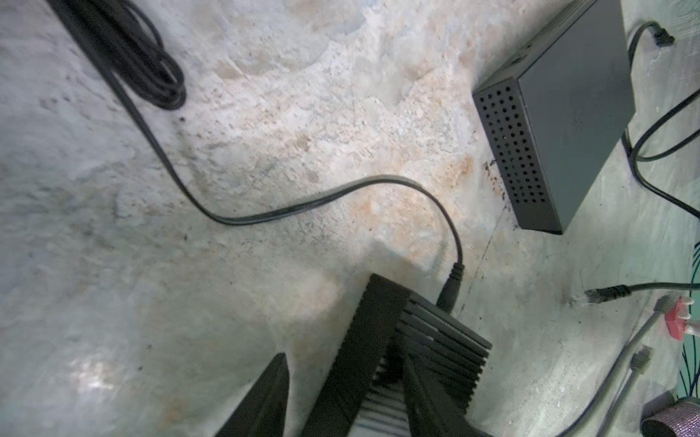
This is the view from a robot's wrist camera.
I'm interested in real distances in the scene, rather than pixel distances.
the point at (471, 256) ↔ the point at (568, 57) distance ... 128mm
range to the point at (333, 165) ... 109mm
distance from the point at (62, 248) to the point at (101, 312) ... 20mm
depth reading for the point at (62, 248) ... 70mm
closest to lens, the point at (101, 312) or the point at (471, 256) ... The point at (101, 312)
